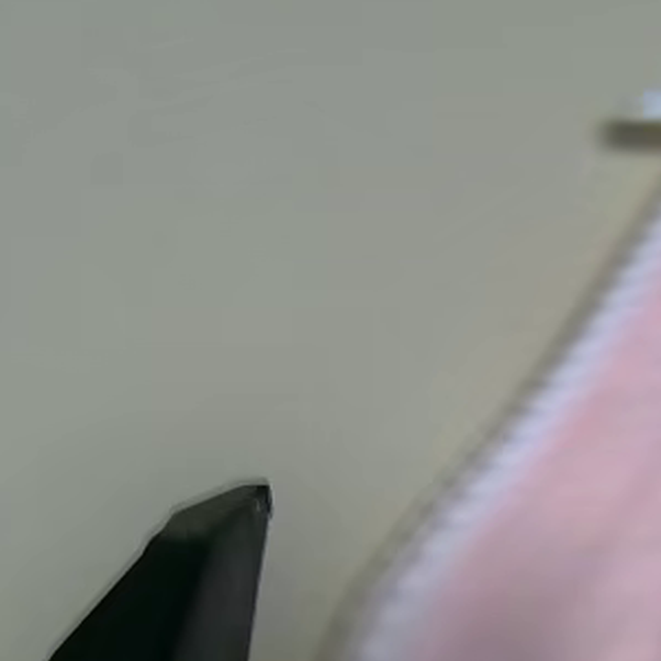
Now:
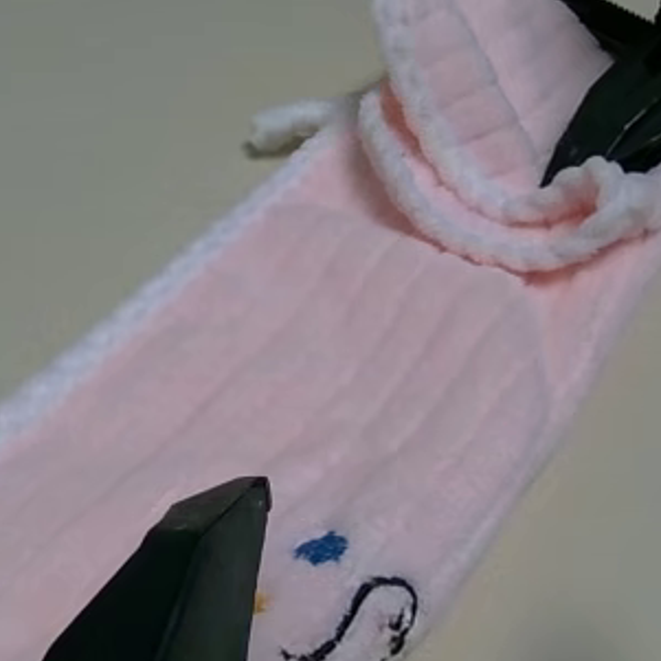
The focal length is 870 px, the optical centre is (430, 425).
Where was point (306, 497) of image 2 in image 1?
out of view
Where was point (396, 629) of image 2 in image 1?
out of view
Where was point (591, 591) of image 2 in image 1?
out of view
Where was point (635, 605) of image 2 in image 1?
out of view
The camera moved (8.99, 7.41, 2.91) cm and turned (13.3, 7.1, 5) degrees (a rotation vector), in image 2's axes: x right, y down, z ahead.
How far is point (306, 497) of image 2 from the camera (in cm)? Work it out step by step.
In image 1: out of view, so can't triangulate
Depth ≈ 19.7 cm
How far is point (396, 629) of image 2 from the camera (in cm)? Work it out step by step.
In image 1: out of view, so can't triangulate
Depth ≈ 17.7 cm
